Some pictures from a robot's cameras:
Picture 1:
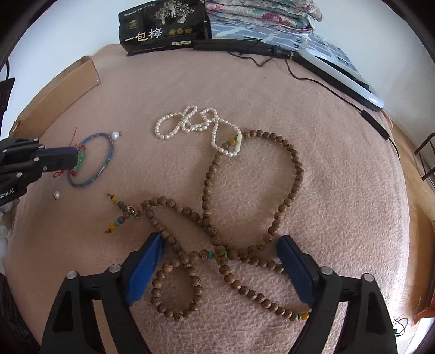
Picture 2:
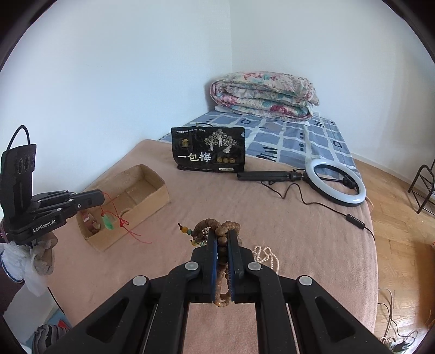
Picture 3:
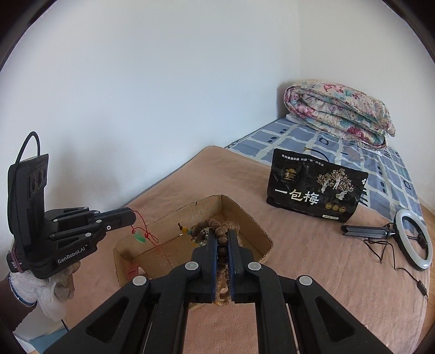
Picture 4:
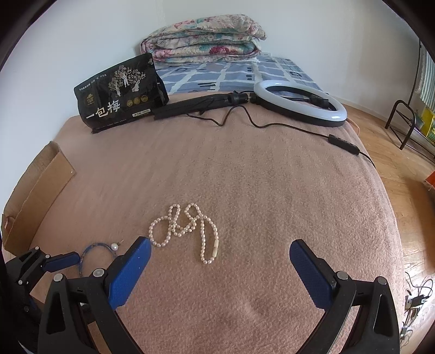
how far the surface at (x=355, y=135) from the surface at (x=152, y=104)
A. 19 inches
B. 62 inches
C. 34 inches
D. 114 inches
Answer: A
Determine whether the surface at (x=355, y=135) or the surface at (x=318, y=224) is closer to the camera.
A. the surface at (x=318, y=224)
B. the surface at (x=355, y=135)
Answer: A
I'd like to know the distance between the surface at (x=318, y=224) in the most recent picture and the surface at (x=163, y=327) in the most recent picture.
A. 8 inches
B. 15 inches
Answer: A
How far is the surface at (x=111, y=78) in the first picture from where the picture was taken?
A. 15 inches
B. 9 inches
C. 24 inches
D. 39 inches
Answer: B
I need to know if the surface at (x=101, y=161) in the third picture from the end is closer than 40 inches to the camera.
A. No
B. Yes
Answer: B
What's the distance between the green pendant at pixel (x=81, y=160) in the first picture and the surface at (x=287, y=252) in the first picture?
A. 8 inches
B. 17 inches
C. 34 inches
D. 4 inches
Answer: A
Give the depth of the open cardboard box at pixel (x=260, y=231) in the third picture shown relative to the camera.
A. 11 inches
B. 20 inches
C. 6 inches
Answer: A
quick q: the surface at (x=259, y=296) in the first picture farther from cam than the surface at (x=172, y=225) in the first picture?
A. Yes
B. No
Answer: B
